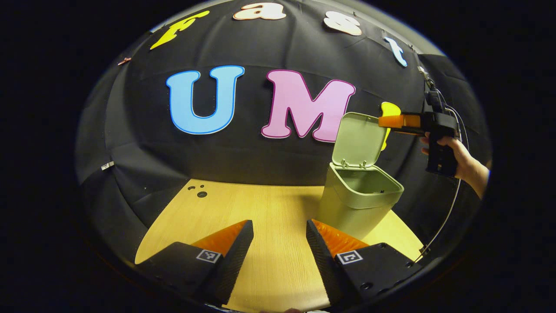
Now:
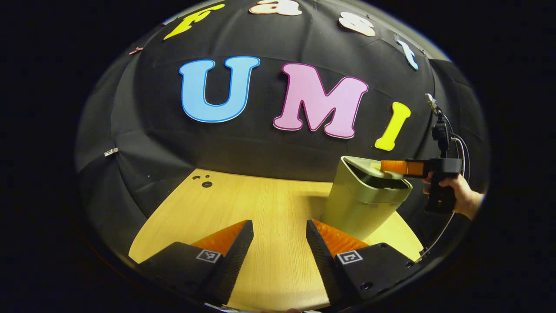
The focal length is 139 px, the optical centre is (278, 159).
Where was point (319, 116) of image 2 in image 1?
[306, 122]
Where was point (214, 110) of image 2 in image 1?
[203, 122]
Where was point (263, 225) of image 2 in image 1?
[259, 231]
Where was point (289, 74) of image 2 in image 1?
[274, 81]
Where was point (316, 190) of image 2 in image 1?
[308, 195]
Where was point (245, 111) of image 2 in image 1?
[233, 121]
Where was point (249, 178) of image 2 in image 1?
[243, 185]
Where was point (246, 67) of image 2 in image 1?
[231, 76]
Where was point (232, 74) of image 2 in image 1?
[218, 84]
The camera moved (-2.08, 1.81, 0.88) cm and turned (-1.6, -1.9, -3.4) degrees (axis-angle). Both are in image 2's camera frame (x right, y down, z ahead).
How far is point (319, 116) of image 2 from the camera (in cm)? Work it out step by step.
Match in image 1: (306, 122)
Lens distortion: too large to triangulate
Estimated depth ≈ 50.5 cm
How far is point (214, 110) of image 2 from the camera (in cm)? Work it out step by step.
Match in image 1: (203, 122)
Lens distortion: too large to triangulate
Estimated depth ≈ 46.1 cm
